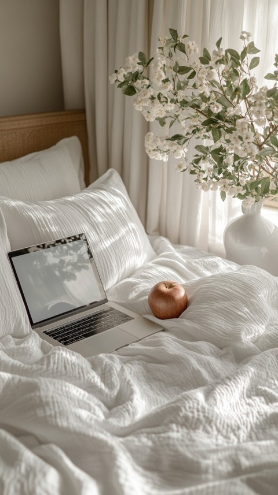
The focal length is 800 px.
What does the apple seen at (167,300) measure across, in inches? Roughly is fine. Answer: 3 in.
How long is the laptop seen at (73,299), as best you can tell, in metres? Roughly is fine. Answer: 0.34 m.
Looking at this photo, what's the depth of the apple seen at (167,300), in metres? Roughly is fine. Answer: 1.79 m.
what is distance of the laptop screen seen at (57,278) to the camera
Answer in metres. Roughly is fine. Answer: 1.88 m.
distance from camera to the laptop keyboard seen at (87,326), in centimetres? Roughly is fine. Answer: 183 cm.
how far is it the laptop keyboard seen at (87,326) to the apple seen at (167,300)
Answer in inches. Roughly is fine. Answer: 8 in.
